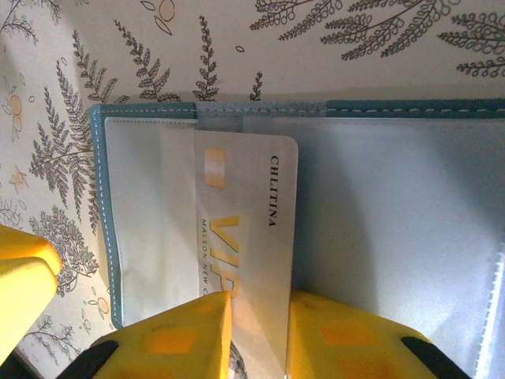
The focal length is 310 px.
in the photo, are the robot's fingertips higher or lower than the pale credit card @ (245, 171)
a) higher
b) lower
b
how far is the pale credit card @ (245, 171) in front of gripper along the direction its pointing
1.3 centimeters.
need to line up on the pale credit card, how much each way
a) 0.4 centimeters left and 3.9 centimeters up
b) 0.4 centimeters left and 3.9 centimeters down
a
